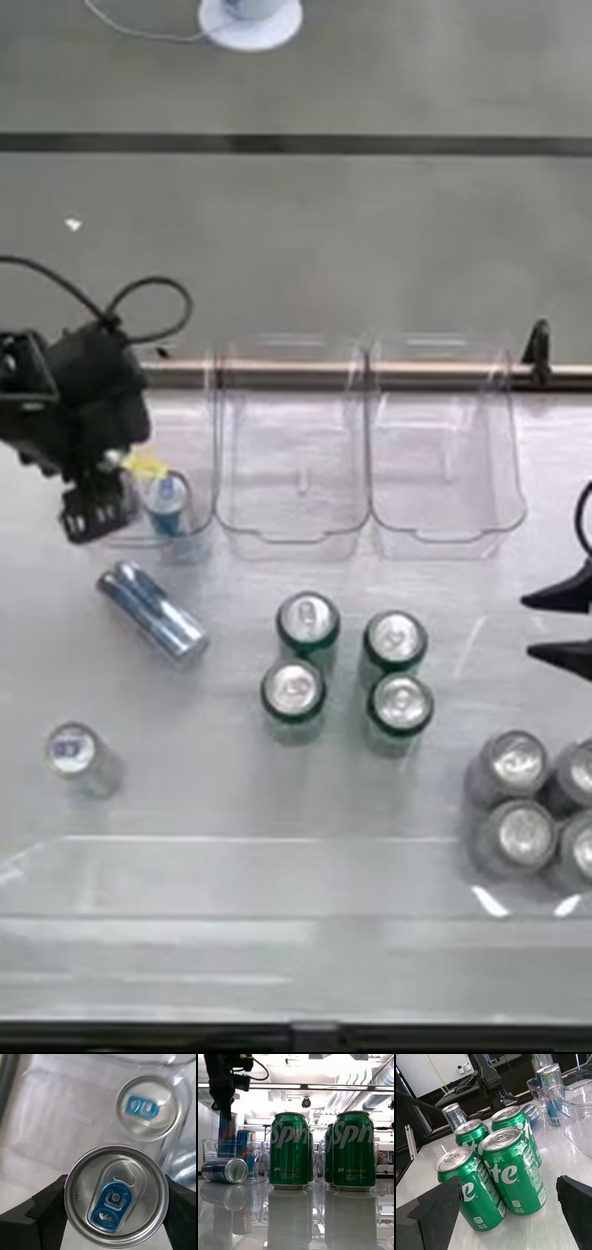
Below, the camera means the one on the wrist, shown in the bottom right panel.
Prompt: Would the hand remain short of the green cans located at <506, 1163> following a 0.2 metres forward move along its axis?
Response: No

